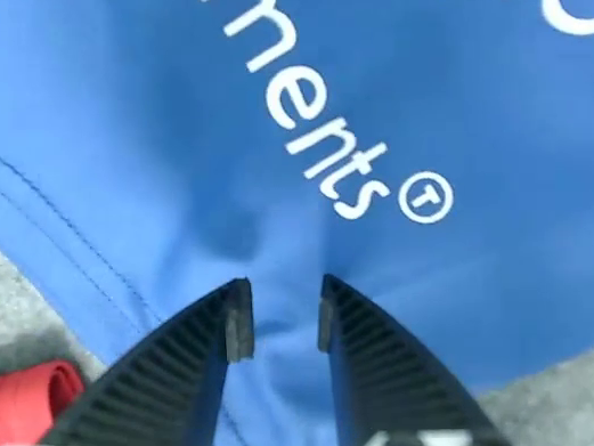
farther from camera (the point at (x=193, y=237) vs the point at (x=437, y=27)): the point at (x=193, y=237)
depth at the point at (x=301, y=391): 16 cm
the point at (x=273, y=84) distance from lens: 12 cm
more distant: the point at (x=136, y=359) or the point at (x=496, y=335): the point at (x=496, y=335)
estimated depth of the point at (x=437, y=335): 15 cm
